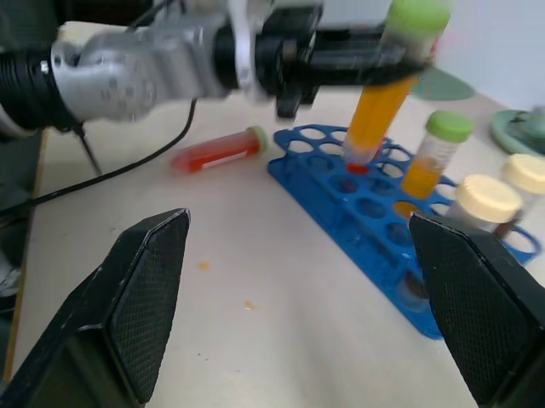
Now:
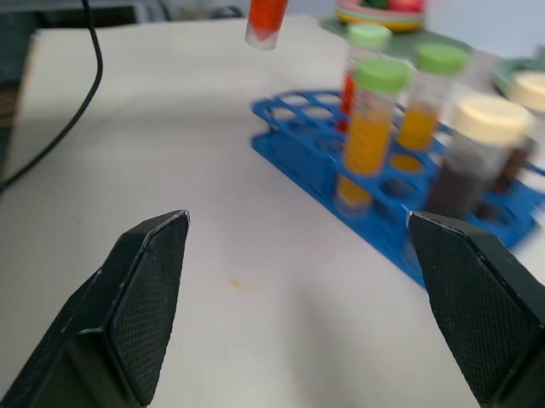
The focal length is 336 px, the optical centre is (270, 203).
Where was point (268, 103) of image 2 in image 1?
[289, 134]
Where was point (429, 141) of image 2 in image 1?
[431, 193]
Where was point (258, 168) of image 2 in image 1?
[272, 194]
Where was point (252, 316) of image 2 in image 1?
[263, 337]
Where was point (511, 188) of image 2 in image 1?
hidden
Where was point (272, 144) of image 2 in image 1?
[288, 170]
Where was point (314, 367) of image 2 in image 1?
[315, 388]
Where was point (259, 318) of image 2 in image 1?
[269, 339]
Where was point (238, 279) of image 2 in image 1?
[251, 301]
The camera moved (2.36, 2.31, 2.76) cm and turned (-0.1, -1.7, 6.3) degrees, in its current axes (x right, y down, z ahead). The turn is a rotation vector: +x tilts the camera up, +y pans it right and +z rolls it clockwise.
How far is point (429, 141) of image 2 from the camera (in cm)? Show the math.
Match in image 1: (431, 193)
Lens distortion: small
Without the rotation = (431, 193) rotated by (0.1, 1.7, -6.3) degrees = (441, 174)
Parallax in y = 174 − 141 = 33 px
Pixels from centre = 174 − 203 = -29 px
Depth = (focal length × move down − pixels from centre × move ahead) / parallax = (336 × 2.31 − (-29) × 2.76) / 33 = (776.16 − (-80.04)) / 33 = 856.2 / 33 = 25.9 cm
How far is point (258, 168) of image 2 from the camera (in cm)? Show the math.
Match in image 1: (272, 194)
Lens distortion: small
Without the rotation = (272, 194) rotated by (0.1, 1.7, -6.3) degrees = (281, 193)
Parallax in y = 193 − 168 = 25 px
Pixels from centre = 193 − 203 = -10 px
Depth = (focal length × move down − pixels from centre × move ahead) / parallax = (336 × 2.31 − (-10) × 2.76) / 25 = (776.16 − (-27.6)) / 25 = 803.76 / 25 = 32.2 cm
